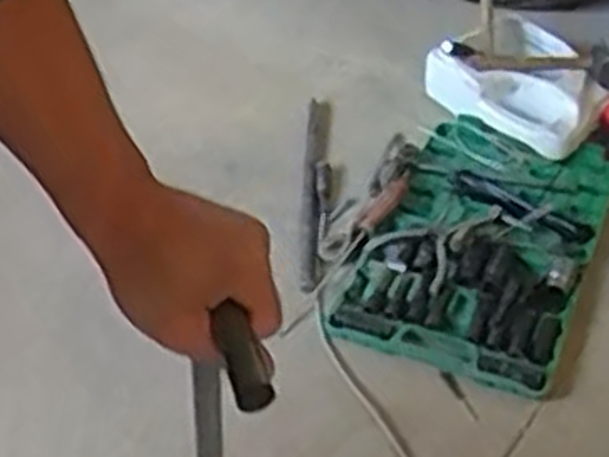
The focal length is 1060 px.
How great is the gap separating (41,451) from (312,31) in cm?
98.0

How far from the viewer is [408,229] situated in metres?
1.483

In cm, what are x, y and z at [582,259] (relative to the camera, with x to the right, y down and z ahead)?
(38.6, 4.3, 144.2)

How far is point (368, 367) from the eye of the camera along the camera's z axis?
1348mm

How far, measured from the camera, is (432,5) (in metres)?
1.837

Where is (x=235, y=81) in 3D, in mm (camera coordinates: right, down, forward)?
(-125, -275, 1986)

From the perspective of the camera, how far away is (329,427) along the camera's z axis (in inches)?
50.59

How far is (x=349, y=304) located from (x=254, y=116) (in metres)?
0.611

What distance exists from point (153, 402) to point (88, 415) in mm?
77

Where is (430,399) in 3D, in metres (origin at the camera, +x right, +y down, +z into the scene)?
(0.157, 0.209, 1.318)

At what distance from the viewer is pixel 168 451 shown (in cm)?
128.5

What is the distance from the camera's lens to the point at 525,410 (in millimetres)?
1303

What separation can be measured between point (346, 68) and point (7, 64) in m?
1.362

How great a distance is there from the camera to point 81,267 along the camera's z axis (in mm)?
1429

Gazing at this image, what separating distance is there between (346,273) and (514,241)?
0.240 metres

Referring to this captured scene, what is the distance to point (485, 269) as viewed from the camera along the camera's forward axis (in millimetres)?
1431

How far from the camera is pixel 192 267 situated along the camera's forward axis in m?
0.537

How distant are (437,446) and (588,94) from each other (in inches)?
24.65

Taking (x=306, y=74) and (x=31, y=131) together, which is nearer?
(x=31, y=131)
